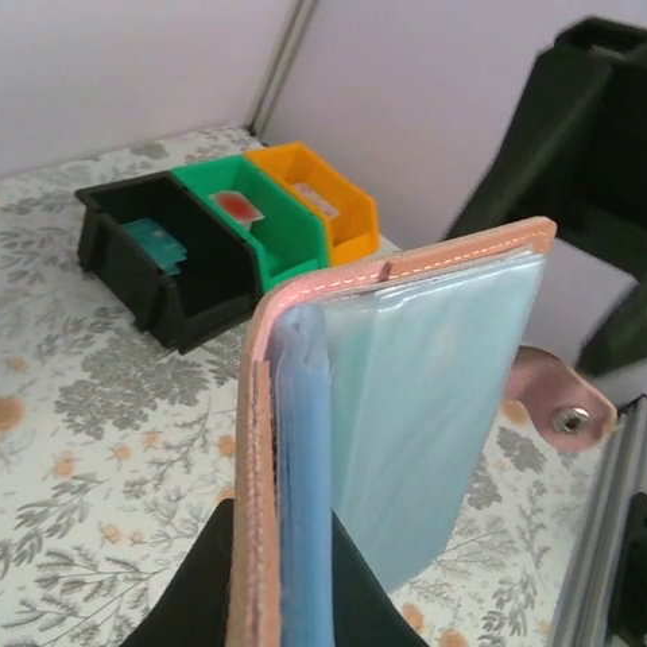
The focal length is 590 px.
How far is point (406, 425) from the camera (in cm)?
11.9
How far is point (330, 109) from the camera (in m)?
0.919
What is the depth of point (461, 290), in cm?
11.1
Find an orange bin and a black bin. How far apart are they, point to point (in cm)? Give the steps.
Orange bin: at (340, 202), depth ≈ 77.7 cm
Black bin: at (205, 290), depth ≈ 62.8 cm
Gap across the image ≈ 20.6 cm
Depth gap = 77.7 - 62.8 = 14.9 cm
Straight-line distance = √(gap across the image² + depth gap²) = √(20.6² + 14.9²) = 25.4 cm
